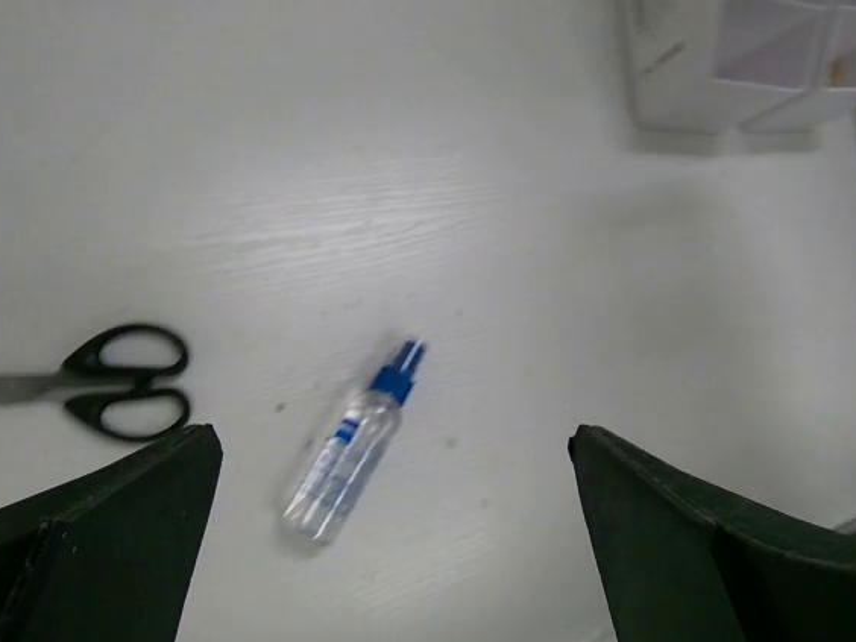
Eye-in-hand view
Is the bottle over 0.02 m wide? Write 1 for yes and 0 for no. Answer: 1
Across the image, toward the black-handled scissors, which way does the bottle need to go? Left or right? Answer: left
